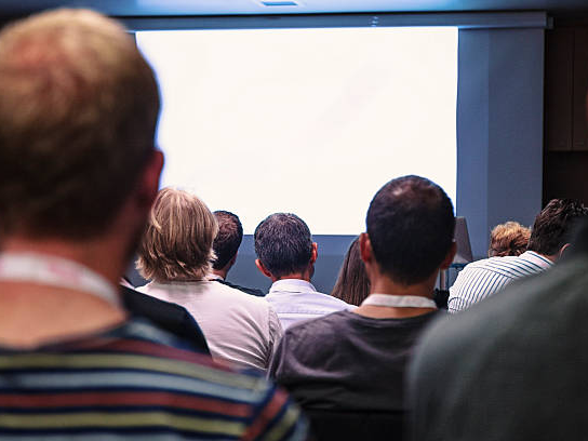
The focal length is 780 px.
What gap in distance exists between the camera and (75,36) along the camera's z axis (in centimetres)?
65

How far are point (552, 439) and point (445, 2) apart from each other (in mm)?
6034

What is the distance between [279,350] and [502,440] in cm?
108

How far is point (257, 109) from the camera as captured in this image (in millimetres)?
6952

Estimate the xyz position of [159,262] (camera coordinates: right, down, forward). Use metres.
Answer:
(-0.40, 0.13, 2.36)

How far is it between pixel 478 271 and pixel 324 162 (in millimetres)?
3687

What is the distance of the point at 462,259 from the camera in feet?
18.4

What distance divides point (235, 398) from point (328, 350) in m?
0.99

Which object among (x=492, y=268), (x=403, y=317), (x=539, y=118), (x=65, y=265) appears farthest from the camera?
(x=539, y=118)

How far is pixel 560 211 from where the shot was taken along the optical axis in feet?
10.9

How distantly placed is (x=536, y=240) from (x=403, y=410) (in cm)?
202

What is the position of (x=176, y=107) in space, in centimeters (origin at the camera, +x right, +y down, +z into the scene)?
(-106, -102, 707)

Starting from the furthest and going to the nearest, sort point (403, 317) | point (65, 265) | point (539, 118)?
1. point (539, 118)
2. point (403, 317)
3. point (65, 265)

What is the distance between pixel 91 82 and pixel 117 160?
0.22 feet

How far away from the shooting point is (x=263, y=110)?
22.8 feet

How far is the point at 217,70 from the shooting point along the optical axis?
7.01m

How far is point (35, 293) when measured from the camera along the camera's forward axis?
0.64 meters

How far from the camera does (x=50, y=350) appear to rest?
63 cm

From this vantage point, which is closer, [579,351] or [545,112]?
[579,351]

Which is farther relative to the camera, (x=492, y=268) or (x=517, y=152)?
(x=517, y=152)

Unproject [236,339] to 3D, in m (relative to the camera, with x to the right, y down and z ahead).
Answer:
(-0.18, 0.37, 2.42)

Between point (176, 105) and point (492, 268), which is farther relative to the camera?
point (176, 105)

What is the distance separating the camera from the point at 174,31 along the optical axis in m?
7.06
